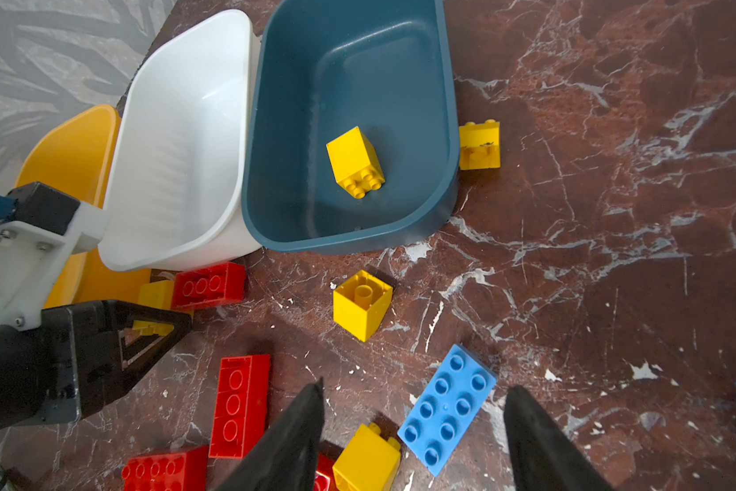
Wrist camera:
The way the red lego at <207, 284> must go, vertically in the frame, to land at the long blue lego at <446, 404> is down.
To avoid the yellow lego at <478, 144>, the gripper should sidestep left.
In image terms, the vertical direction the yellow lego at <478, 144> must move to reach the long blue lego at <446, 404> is down.
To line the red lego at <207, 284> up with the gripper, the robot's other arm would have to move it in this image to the right.
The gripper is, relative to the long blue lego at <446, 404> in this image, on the left.
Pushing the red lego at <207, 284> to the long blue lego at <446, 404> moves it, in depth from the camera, closer
